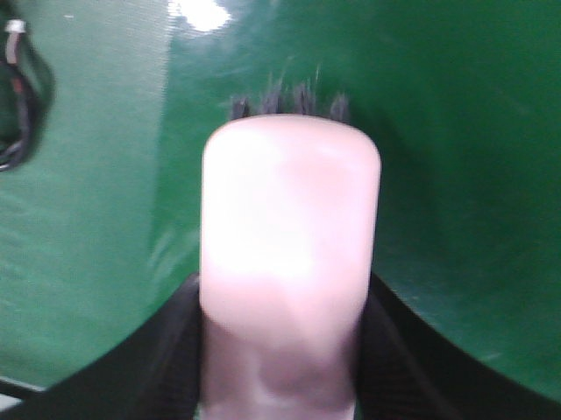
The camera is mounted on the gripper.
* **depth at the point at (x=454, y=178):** 17.6 cm
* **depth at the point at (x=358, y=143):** 10.0 cm
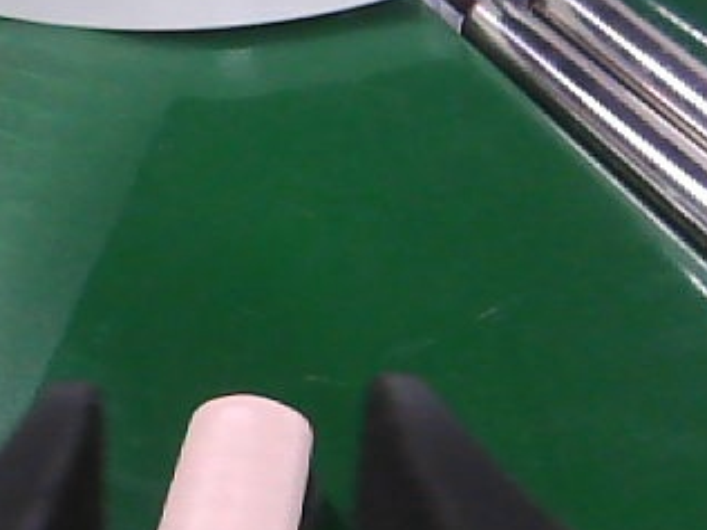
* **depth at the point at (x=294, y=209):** 46.3 cm
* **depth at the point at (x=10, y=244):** 44.4 cm
